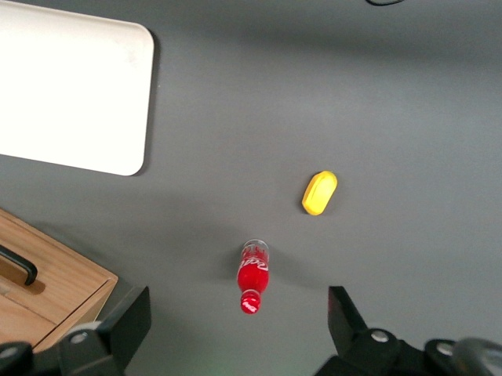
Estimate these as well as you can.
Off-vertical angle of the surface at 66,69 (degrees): 90
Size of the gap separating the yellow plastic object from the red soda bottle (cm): 10.3
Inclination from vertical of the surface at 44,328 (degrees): 1
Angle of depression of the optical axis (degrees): 78
